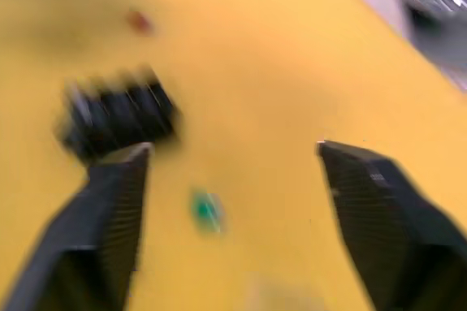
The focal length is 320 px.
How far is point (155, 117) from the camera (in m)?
0.198
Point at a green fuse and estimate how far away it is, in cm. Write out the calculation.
Pixel: (205, 205)
Opposite edges: (207, 193), (207, 231)
Span in pixels = 231 - 193 = 38 px
Physical span ≈ 2.3 cm
Distance = focal length * physical span / span in pixels = 320 * 2.3 / 38 = 19.4 cm
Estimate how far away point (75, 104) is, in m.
0.192
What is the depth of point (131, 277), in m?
0.078
